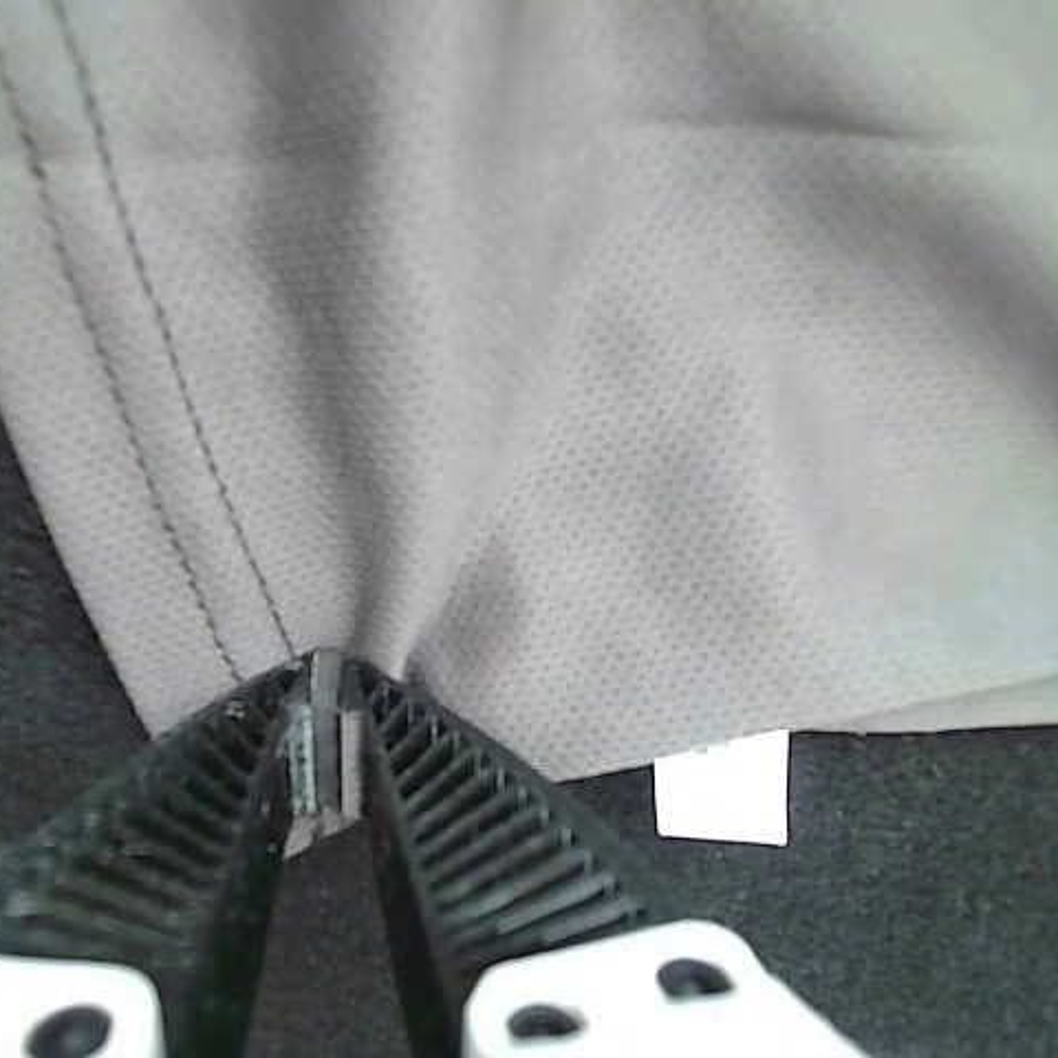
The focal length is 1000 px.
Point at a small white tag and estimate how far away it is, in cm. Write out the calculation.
Pixel: (724, 785)
Endpoints: (652, 785), (787, 789)
Size in the image = √((787 − 652)² + (789 − 785)²) = 135 px
Physical size ≈ 2.5 cm
Depth = focal length × physical size ÷ size in the image = 1000 × 2.5 ÷ 135 = 18.5 cm
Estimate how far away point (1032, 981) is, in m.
0.204
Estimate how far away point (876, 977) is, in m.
0.202
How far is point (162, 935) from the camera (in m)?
0.088
